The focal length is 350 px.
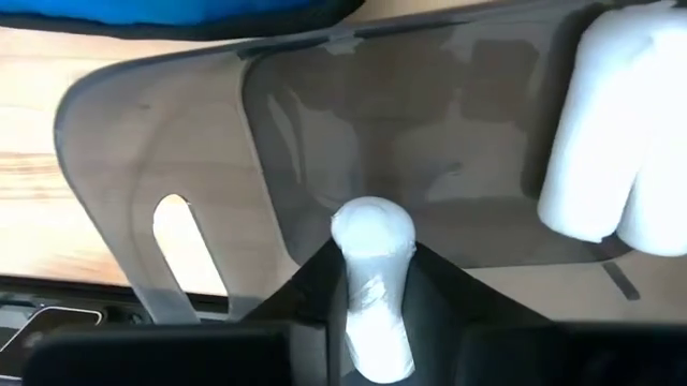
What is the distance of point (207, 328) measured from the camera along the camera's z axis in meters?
0.035

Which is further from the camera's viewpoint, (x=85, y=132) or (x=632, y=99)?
(x=85, y=132)

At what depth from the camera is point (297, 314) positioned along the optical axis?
6.0 centimetres

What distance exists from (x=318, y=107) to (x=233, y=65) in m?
0.037

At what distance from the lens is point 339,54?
0.133 metres

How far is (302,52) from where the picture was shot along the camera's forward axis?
0.133 m

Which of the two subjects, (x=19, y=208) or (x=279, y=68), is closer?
(x=279, y=68)

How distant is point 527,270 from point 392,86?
0.122 metres

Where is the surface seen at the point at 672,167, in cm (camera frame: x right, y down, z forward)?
(9.6, -0.7, 10.0)

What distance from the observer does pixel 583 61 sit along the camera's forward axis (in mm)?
103

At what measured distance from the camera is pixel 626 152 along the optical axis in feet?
0.342

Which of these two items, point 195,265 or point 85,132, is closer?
point 85,132

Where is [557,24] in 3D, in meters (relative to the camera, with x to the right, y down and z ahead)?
(0.076, -0.059, 0.122)

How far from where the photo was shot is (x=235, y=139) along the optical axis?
0.158m

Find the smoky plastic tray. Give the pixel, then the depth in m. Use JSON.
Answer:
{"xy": [193, 139], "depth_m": 0.160}

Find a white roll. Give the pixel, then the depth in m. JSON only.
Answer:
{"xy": [374, 267], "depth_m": 0.088}

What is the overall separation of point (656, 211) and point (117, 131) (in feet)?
0.699

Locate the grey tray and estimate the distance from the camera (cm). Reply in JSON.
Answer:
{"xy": [161, 139], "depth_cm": 16.2}

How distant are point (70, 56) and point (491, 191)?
0.195m

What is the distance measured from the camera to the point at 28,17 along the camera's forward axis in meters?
0.133
